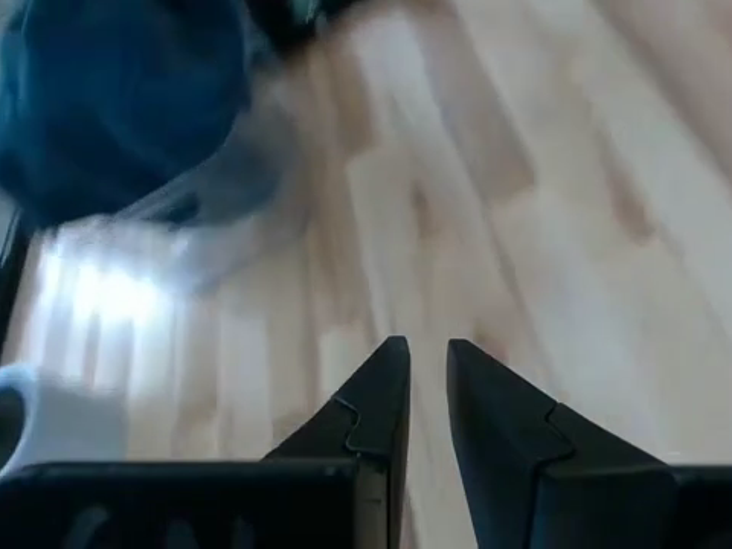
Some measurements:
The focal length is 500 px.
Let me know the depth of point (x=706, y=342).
23.7 centimetres.

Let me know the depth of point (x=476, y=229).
32.9 centimetres.

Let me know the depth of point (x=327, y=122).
45.3 centimetres.

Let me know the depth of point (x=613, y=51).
34.0 centimetres.

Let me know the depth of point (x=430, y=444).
28.1 centimetres.

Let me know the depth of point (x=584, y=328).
26.8 centimetres.

